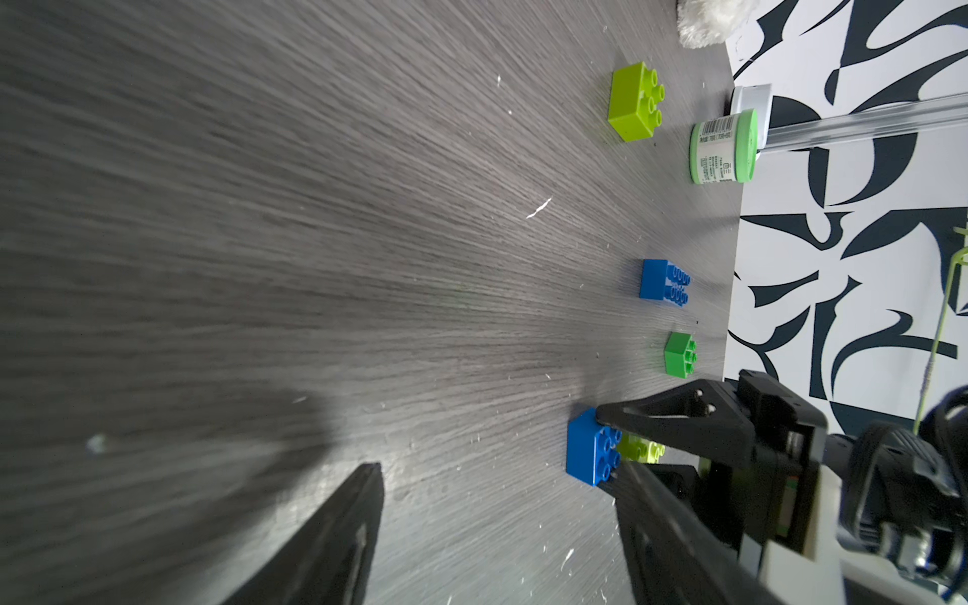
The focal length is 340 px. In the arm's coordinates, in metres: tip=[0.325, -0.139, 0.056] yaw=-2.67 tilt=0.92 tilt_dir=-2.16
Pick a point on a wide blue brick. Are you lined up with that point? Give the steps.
Wide blue brick: pixel (663, 282)
Going straight down, the gripper lands at: (409, 436)
Error right in the image: about 0.227 m
Error up in the image: about 0.045 m
Image right, in the arm's axes = (cos(yaw), sin(yaw)) = (cos(-2.67), sin(-2.67)) = (-0.891, -0.454)
Image up, in the arm's axes = (-sin(yaw), cos(yaw)) = (0.454, -0.891)
Move = error right * image right + error up * image up = 0.227 * (-0.891, -0.454) + 0.045 * (0.454, -0.891) = (-0.182, -0.143) m
Goal = tip + move = (0.325, -0.139) + (-0.182, -0.143) = (0.143, -0.282) m
Distance to move = sqrt((-0.182)^2 + (-0.143)^2) = 0.231 m
Lined up (within 0.02 m)? 0.231 >= 0.02, so no
